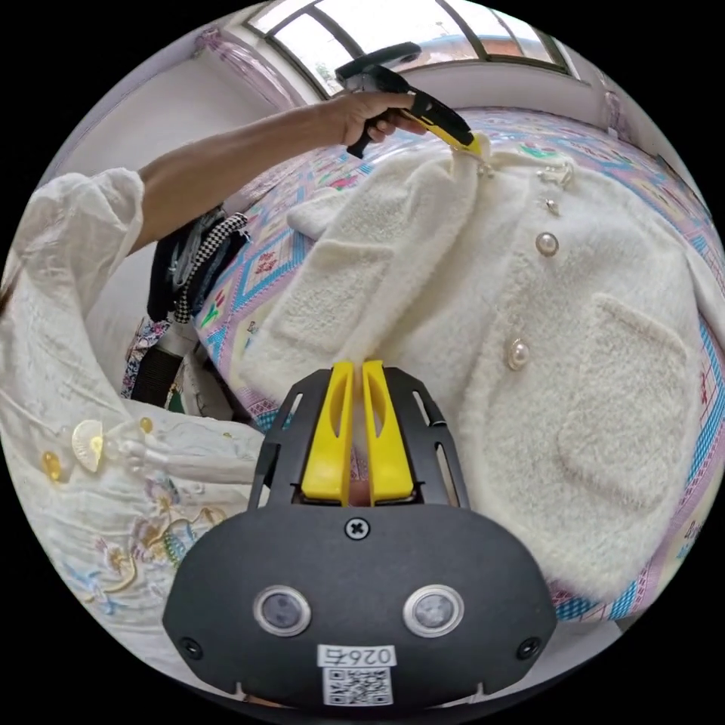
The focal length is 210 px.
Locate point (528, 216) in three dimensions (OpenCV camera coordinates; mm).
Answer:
(178, -164, 155)

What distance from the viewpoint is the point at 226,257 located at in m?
0.73

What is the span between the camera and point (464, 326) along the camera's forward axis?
0.525ft

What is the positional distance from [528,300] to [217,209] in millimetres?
1086

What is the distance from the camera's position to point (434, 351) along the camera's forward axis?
166 millimetres

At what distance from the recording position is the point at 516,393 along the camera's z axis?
13.9cm

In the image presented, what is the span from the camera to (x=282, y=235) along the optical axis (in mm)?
548

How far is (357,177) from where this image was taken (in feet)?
1.69

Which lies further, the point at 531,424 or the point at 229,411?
the point at 229,411

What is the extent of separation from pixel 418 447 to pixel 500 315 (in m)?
0.14

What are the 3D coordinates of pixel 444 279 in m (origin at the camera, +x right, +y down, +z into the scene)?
(0.077, -0.086, 0.190)

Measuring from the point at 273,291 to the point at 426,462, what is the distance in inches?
17.76

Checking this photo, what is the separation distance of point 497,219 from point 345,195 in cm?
33.5

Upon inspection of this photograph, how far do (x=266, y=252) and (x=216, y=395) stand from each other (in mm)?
1404

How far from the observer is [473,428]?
0.14 m

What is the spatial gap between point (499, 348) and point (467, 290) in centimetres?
6.1

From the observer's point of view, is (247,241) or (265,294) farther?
(247,241)

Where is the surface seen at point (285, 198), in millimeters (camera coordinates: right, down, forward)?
(-392, -840, 822)

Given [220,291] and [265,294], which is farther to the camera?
[220,291]

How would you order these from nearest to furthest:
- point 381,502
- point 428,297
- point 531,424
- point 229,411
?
point 381,502, point 531,424, point 428,297, point 229,411

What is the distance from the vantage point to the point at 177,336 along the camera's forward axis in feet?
5.57

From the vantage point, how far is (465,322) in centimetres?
16.0

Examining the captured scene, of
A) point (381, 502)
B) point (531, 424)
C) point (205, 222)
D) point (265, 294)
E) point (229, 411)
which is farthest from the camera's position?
point (229, 411)
